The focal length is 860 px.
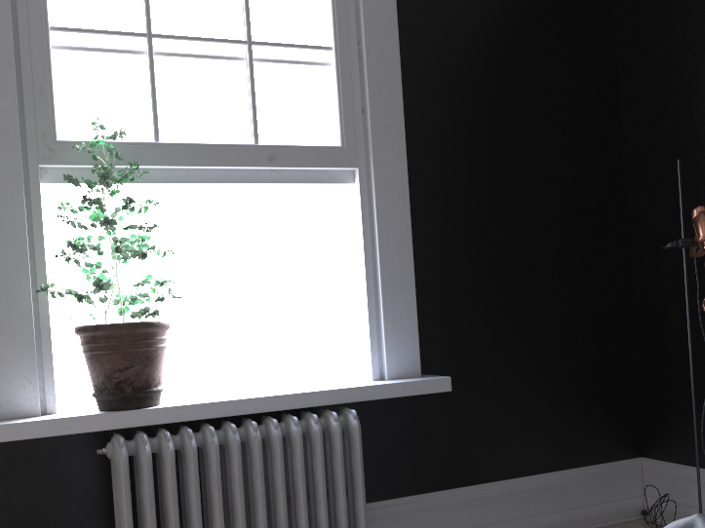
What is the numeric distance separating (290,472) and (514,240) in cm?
170

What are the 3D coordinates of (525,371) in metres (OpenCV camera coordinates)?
(0.90, 0.56, 4.42)

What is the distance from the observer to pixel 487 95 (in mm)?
4456

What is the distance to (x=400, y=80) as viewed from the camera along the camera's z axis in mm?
4124

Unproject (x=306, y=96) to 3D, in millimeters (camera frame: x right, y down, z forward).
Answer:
(-204, -755, 4002)

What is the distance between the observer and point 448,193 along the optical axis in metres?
4.33

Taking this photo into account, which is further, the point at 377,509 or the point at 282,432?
the point at 377,509

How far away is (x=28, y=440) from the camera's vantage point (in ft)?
11.6

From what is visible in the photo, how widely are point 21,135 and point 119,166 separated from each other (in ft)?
1.24

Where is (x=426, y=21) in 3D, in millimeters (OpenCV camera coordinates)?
(370, -1195, 4355)

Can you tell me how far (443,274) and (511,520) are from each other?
131 cm

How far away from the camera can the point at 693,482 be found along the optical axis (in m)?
4.26

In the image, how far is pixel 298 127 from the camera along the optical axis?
3977mm

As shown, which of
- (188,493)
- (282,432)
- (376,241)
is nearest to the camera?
(188,493)

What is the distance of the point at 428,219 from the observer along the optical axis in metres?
4.28

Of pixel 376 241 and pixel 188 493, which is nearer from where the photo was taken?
pixel 188 493

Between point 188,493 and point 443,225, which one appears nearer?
point 188,493

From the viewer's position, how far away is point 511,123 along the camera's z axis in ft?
14.8

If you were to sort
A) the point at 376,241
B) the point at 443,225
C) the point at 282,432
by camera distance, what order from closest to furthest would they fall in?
the point at 282,432 < the point at 376,241 < the point at 443,225

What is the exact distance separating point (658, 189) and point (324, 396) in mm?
2134

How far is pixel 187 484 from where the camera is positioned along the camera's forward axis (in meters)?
3.40

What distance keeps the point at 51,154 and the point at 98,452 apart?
120 cm

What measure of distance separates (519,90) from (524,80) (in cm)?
6
